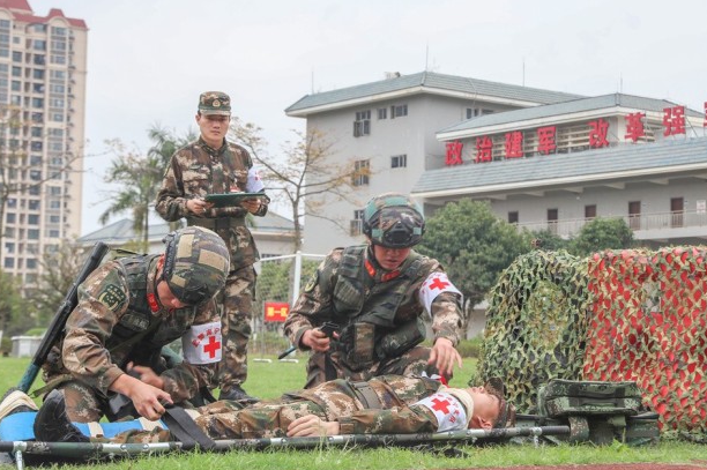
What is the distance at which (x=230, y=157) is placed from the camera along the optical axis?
1099 cm

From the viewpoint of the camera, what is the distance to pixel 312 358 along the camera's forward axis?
9.54m

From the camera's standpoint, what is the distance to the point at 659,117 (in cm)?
7176

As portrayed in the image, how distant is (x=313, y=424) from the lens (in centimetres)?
783

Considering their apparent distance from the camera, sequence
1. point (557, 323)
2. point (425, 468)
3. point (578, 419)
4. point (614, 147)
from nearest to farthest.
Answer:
point (425, 468) < point (578, 419) < point (557, 323) < point (614, 147)

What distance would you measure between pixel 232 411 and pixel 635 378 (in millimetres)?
3831

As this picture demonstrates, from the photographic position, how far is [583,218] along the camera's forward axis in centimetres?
6919

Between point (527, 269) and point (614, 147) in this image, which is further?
point (614, 147)

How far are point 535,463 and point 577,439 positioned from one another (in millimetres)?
1248

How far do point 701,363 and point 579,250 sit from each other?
50.2m

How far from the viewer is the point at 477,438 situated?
832 centimetres

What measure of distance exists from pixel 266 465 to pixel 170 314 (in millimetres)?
1778

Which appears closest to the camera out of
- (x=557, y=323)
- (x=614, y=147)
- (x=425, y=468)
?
(x=425, y=468)

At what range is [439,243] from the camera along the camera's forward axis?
63.6m

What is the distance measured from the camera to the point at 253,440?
748cm

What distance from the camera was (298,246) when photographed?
5258 cm

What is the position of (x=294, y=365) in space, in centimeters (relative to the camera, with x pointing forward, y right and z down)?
(2622, -117, 256)

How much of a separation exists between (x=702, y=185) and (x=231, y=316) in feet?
185

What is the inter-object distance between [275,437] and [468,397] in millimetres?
1400

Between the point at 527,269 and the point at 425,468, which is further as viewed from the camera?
the point at 527,269

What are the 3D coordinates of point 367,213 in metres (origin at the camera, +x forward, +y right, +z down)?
(9.05, 0.10, -0.15)

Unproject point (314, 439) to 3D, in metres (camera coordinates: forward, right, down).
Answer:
(7.56, -0.22, 1.16)
